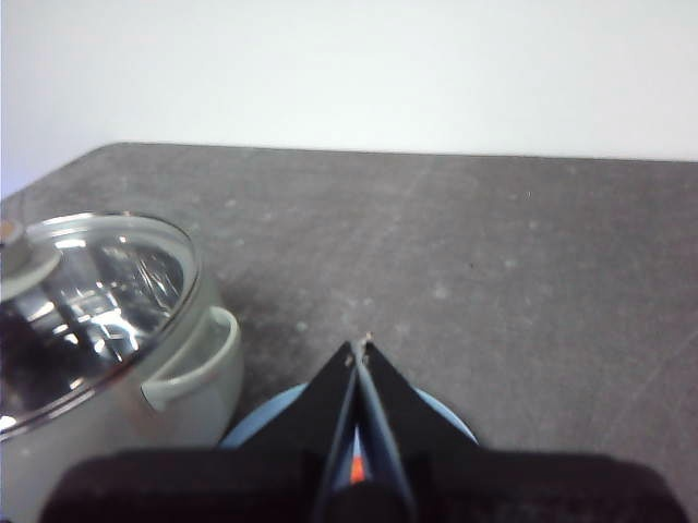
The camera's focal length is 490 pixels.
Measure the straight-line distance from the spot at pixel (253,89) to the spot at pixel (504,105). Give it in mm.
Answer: 413 mm
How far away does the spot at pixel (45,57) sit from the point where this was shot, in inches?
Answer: 36.8 in
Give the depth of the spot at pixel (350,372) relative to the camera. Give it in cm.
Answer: 10.8 cm
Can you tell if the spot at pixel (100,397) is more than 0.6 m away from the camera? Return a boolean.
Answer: False
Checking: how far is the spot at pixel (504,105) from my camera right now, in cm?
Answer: 70.8 cm
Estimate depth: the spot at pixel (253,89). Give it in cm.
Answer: 83.6 cm
